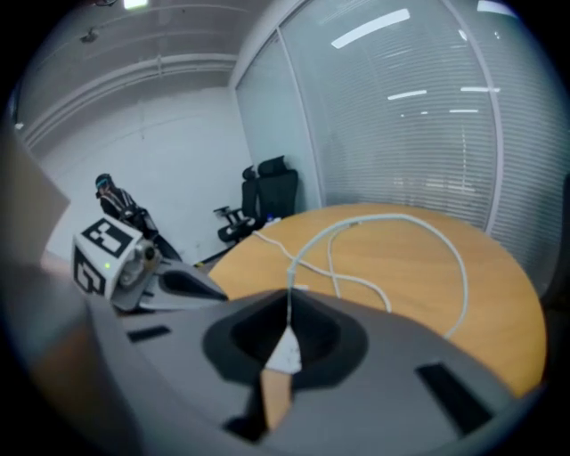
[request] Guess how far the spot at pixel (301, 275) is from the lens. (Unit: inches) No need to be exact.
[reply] roughly 12 inches
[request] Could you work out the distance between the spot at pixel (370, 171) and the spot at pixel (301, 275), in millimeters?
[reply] roughly 711 millimeters
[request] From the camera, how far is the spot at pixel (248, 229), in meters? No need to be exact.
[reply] roughly 1.58 meters
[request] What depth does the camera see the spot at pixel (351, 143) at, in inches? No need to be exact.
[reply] roughly 27 inches
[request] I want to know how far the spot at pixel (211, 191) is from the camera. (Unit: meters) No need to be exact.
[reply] roughly 1.69 meters
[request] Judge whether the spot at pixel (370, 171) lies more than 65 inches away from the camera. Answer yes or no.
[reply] no
